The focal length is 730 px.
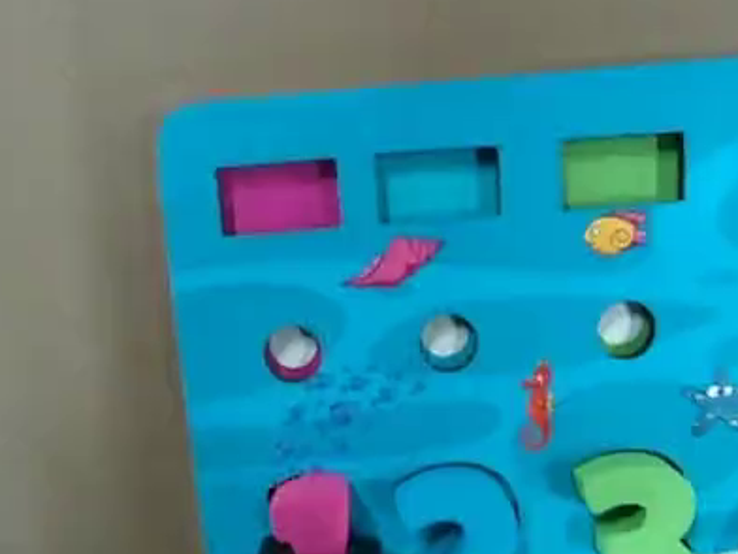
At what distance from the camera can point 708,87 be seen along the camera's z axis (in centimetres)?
16.0

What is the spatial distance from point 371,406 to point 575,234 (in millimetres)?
59

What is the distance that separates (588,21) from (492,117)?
3.0 centimetres

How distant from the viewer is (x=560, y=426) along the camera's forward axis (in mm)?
166

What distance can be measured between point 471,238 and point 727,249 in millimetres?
57

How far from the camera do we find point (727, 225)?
16.2 cm

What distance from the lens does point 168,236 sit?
0.539ft

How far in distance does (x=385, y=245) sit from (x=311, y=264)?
0.017 metres

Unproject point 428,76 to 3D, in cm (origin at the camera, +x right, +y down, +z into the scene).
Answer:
(1.3, -4.4, 16.5)

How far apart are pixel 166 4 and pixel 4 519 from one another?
12.7 cm

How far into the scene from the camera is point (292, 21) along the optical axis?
164mm

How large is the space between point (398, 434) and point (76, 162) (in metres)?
0.096

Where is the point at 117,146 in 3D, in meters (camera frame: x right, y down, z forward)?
(-0.057, -0.029, 0.167)

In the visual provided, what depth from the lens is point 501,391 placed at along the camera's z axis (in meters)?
0.165

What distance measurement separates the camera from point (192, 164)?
0.163 meters

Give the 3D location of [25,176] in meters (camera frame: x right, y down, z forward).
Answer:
(-0.078, -0.023, 0.168)

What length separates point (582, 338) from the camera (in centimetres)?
16.4

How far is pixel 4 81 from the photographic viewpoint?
0.166 m
